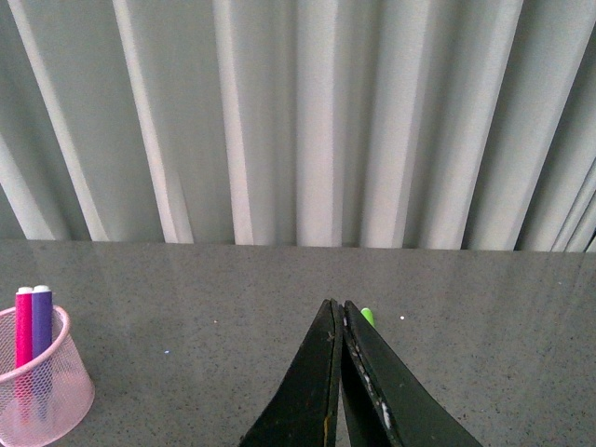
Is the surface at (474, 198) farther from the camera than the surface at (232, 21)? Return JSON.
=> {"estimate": true}
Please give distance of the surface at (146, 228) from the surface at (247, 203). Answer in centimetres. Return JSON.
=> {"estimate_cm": 22.3}
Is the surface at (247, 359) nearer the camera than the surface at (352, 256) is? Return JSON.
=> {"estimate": true}
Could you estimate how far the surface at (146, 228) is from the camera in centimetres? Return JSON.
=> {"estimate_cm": 68.7}
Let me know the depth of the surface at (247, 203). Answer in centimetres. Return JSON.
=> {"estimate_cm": 59.6}
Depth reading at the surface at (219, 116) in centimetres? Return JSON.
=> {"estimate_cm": 56.7}
